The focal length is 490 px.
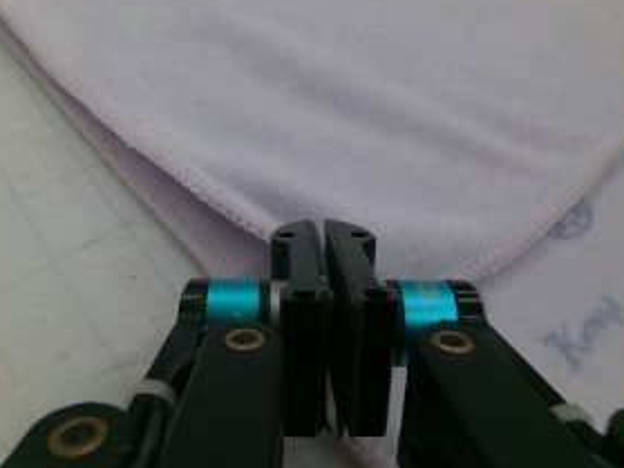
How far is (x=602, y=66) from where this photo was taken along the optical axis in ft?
0.673

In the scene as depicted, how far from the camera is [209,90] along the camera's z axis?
0.163 meters

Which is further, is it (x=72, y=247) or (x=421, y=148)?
(x=421, y=148)

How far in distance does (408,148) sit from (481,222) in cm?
3.4

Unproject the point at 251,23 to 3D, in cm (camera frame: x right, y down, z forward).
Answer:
(-2.4, -8.2, 18.8)

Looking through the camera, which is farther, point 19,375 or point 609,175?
point 609,175

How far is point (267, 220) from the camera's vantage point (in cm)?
11.7

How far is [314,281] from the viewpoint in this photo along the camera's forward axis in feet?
0.276

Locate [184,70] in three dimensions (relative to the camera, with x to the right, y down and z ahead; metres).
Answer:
(-0.045, -0.057, 0.167)

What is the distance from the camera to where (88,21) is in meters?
0.175

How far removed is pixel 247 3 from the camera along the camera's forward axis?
196 millimetres

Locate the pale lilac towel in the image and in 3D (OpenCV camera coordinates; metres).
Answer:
[379,95], at (0.023, -0.049, 0.174)

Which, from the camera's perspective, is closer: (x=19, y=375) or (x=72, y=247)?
(x=19, y=375)

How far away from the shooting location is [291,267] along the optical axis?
0.287 ft

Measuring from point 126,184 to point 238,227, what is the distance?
0.038 meters

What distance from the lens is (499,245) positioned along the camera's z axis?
143 millimetres

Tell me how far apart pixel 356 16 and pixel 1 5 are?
137 millimetres

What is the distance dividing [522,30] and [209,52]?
133 millimetres
